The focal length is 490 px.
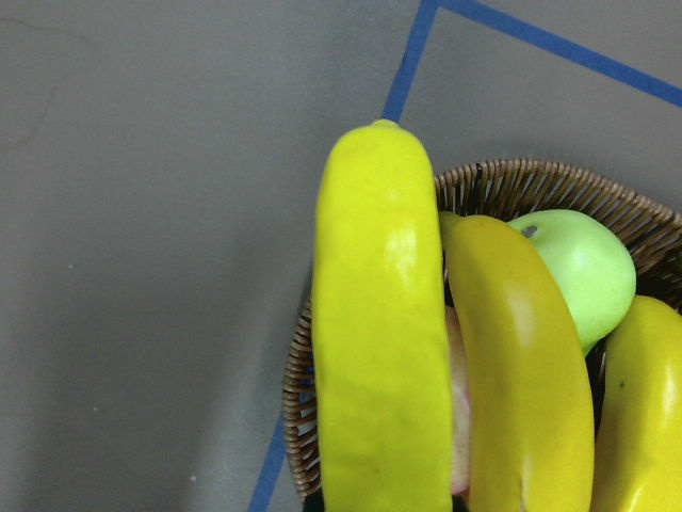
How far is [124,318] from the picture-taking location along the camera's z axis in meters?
0.259

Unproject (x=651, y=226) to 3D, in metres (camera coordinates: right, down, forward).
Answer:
(0.155, -0.014, 0.245)

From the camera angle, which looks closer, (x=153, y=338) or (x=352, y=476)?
(x=352, y=476)

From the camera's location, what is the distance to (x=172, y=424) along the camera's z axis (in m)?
0.266

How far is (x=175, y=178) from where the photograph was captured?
25.8cm

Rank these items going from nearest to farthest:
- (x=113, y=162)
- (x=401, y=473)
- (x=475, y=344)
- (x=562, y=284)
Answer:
(x=401, y=473), (x=475, y=344), (x=562, y=284), (x=113, y=162)

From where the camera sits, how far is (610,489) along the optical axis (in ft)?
0.609

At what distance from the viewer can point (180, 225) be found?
0.260 meters

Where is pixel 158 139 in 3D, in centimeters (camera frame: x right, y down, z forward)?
(-9.5, -6.0, 25.6)

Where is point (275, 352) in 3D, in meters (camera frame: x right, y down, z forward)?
(-0.036, 0.054, 0.269)

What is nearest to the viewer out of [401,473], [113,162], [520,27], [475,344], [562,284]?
[401,473]

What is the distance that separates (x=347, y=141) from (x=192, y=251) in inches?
5.93

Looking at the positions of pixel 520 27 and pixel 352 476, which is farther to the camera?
pixel 520 27

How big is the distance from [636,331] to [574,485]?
0.080m

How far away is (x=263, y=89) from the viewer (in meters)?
0.260

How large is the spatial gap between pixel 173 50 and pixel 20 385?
191mm

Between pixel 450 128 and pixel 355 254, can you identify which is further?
pixel 450 128

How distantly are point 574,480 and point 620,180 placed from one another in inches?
7.60

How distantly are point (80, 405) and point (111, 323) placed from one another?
0.047 m

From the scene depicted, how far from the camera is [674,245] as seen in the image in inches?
9.69

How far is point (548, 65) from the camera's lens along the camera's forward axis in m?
0.277

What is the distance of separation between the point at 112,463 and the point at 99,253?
113 mm

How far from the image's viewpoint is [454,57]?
0.270m
